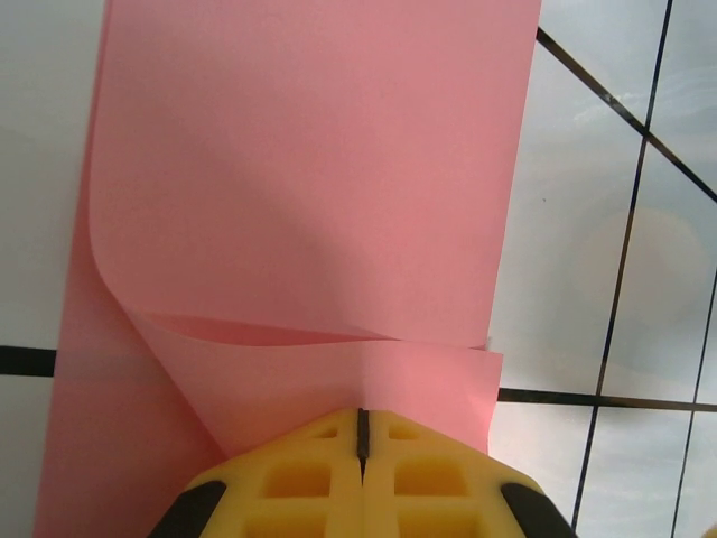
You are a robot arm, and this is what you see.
What distance separates point 373,167 from the camera? Use a full sentence. Answer: From the viewpoint of this photo, point 373,167 is 9.4 cm away.
How far away from the viewer does the paper at pixel 314,202 sit? Use a full sentence. Answer: The camera is separated from the paper at pixel 314,202 by 8.6 cm.
Could you estimate how far point 383,328 is from the camera? Use a full sentence. Answer: Point 383,328 appears at a camera distance of 9.9 cm.
nearer the camera? point 335,442 or point 478,224
Use a full sentence. Answer: Depth-wise, of point 335,442 and point 478,224, the nearer is point 335,442.
How far into the scene is point 245,173, counting from the camera? Use a full sentence. Answer: The distance from the camera to point 245,173 is 7.8 cm.
